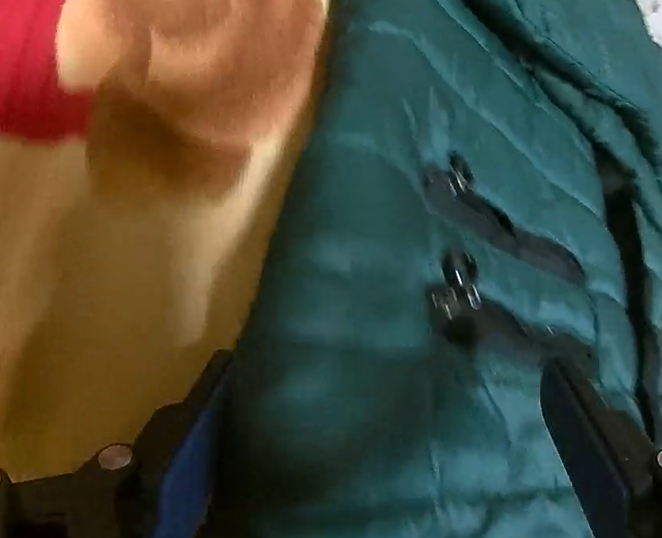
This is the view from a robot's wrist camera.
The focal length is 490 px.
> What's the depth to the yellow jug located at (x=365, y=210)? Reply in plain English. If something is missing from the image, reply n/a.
n/a
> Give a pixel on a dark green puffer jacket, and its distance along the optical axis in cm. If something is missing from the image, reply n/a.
(x=465, y=281), 14.6cm
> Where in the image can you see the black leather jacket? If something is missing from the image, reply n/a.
n/a
